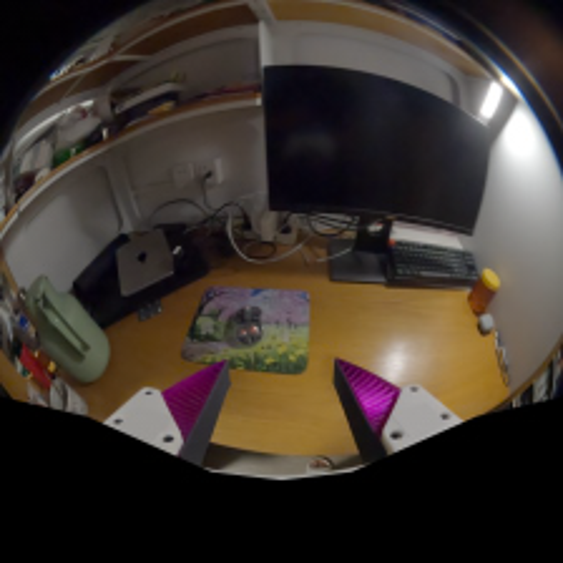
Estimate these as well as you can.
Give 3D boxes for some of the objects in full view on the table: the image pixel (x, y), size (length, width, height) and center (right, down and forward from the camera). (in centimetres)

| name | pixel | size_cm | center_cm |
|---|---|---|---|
| colorful floral mouse pad | [257, 330] | [26.4, 21.0, 2.7] | [-7.1, 8.7, 46.4] |

